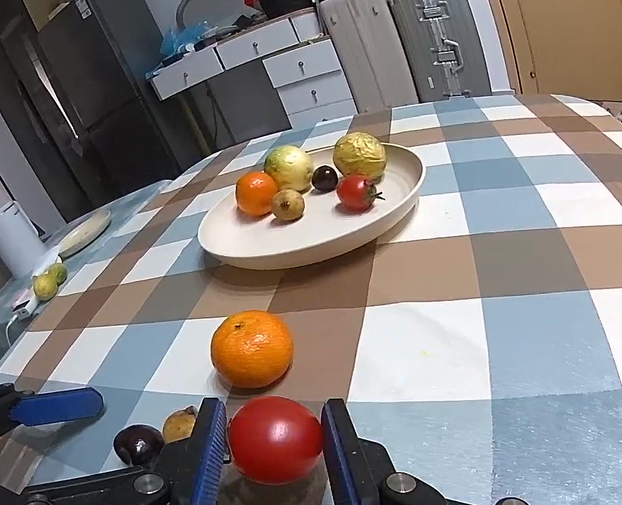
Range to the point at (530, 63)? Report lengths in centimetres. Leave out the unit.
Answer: 180.2
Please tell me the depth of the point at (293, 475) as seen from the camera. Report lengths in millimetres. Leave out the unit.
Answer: 109
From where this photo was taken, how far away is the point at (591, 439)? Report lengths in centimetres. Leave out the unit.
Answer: 10.9
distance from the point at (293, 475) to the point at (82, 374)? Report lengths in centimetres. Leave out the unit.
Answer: 22.6
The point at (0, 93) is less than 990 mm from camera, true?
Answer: No
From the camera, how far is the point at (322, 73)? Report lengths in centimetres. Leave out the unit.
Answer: 170.4
